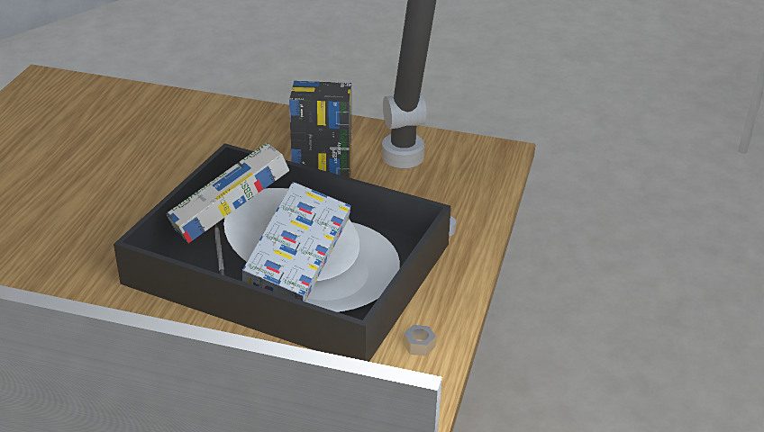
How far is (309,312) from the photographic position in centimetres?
140.0

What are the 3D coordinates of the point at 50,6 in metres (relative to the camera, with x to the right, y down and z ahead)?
(-1.164, -0.737, 3.686)

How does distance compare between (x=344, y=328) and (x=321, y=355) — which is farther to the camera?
(x=344, y=328)

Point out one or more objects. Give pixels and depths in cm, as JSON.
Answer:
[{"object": "nut", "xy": [420, 335], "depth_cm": 145.3}]

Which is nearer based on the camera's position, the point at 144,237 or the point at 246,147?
the point at 144,237

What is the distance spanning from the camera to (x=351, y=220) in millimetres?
1674

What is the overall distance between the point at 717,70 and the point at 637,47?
0.287 meters

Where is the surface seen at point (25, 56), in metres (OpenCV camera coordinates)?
(-1.194, -0.536, 3.512)

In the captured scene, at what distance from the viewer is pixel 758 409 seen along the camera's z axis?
2266 mm

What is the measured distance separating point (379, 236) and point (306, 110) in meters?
0.240

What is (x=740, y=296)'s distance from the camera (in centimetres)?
256.9

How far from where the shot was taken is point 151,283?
151.0 centimetres

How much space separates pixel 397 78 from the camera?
5.580 ft

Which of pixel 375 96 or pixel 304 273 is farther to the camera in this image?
pixel 375 96

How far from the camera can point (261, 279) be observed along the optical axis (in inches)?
56.83

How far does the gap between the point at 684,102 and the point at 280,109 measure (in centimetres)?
180.2

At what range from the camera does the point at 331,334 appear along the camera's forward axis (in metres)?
1.404

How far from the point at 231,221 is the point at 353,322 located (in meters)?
0.293
